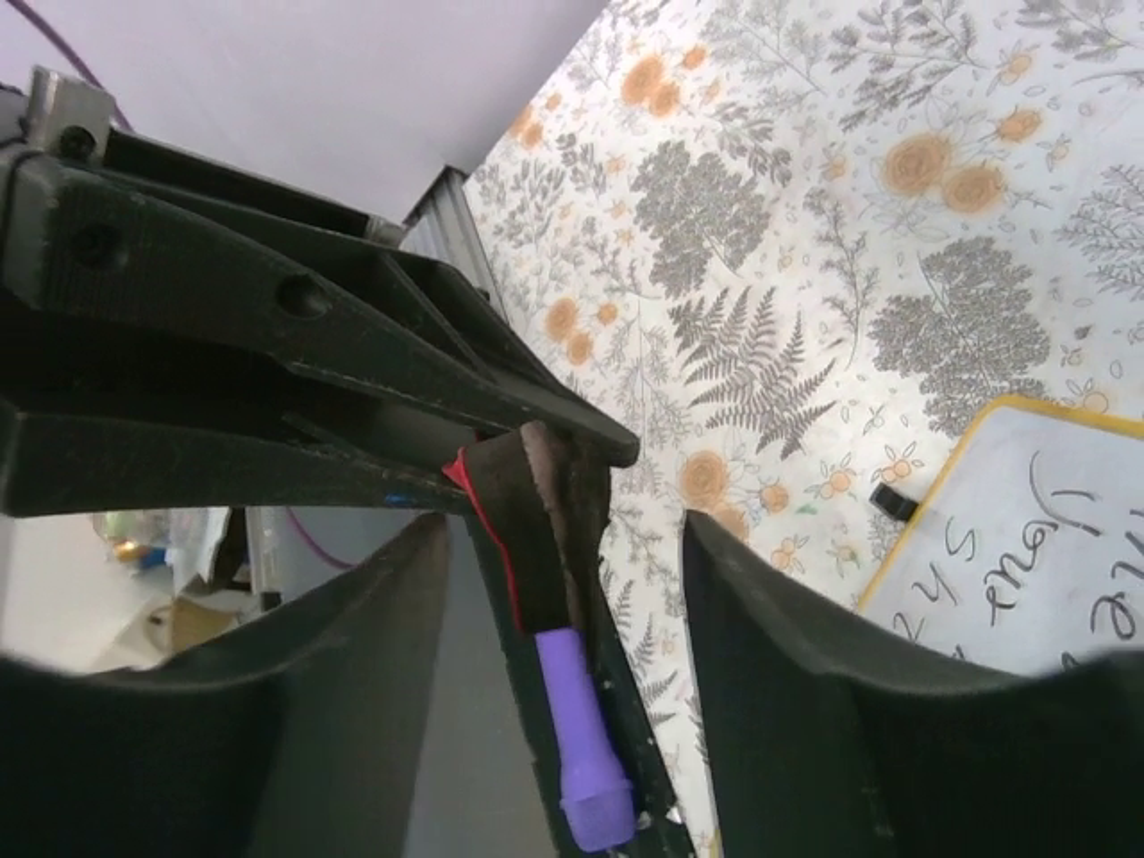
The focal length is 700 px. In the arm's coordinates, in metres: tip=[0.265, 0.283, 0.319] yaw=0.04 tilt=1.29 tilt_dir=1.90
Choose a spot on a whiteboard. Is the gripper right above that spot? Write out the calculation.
Whiteboard: pixel (1014, 572)
Spot straight below the gripper: (566, 527)
Gap right in the picture ≈ 0.038 m
Gap up in the picture ≈ 0.003 m
Picture right, in the arm's axes = (cos(yaw), sin(yaw)) = (cos(0.04), sin(0.04)) = (0.999, 0.040)
Picture up, in the arm's axes = (-sin(yaw), cos(yaw)) = (-0.040, 0.999)
Move = gap right × picture right + gap up × picture up = 0.038 × (0.999, 0.040) + 0.003 × (-0.040, 0.999) = (0.038, 0.005) m
New position = tip + move = (0.265, 0.283) + (0.038, 0.005) = (0.303, 0.288) m
Distance to move = √(0.038² + 0.005²) = 0.038 m
Lined up (within 0.02 m)? 0.038 ≥ 0.02, so no
